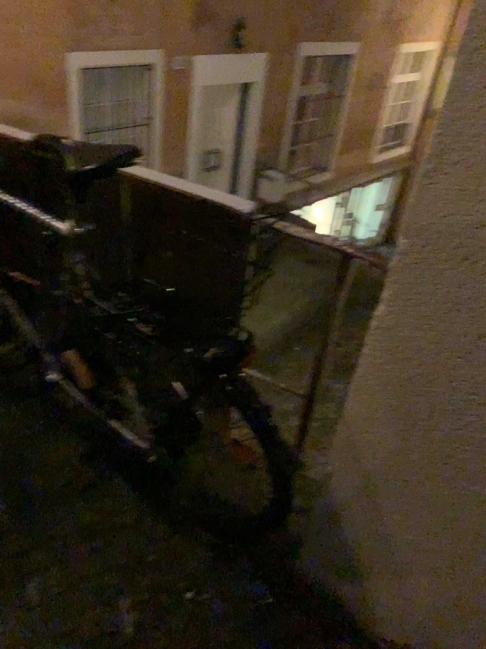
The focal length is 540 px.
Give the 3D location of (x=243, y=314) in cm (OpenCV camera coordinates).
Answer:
(0, -1, 120)

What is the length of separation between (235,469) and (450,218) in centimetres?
109

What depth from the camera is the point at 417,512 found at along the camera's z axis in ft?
3.62

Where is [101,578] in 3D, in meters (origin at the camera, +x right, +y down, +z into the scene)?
(-0.37, 0.68, 1.40)

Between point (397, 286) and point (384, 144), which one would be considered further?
point (397, 286)

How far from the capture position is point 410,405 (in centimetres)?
102

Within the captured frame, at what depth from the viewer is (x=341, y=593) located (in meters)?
1.37

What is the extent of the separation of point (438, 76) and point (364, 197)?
0.66ft

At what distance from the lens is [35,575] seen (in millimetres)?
1388

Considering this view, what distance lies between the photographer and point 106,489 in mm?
1633

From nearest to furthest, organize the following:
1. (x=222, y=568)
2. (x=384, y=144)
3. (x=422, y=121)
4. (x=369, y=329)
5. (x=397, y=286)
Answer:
(x=422, y=121) → (x=384, y=144) → (x=397, y=286) → (x=369, y=329) → (x=222, y=568)

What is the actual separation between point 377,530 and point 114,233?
104 centimetres

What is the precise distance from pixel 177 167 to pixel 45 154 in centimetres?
42

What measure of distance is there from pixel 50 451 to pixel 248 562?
2.34 feet

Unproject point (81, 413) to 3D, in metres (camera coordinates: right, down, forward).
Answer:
(-0.56, 0.33, 1.86)

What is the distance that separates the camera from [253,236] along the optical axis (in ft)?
4.27

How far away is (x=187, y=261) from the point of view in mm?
1487

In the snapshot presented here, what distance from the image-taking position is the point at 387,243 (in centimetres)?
96

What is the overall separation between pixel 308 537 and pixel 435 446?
701mm

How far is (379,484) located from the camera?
3.74 feet

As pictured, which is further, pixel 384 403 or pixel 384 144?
pixel 384 403

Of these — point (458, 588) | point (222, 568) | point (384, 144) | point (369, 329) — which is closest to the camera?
point (384, 144)

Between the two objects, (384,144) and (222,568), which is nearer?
(384,144)
